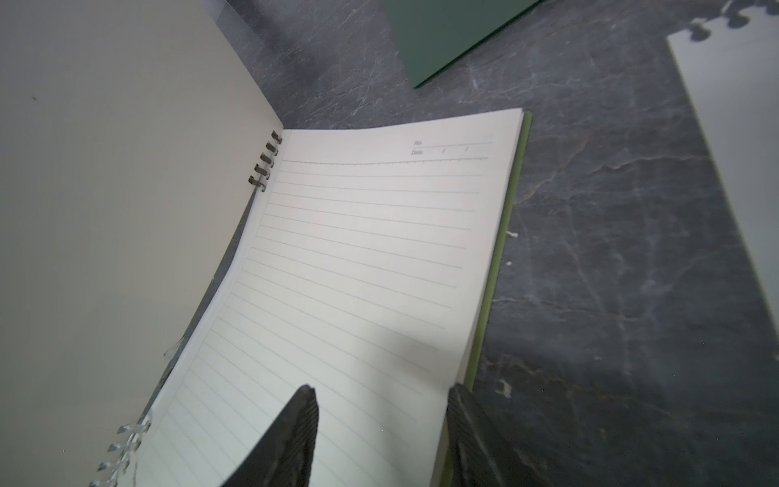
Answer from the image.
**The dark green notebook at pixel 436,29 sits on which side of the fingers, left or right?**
right

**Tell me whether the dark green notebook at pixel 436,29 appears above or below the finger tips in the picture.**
above

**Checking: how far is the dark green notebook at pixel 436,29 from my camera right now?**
17.8cm

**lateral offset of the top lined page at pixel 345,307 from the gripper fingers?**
2.0cm to the left

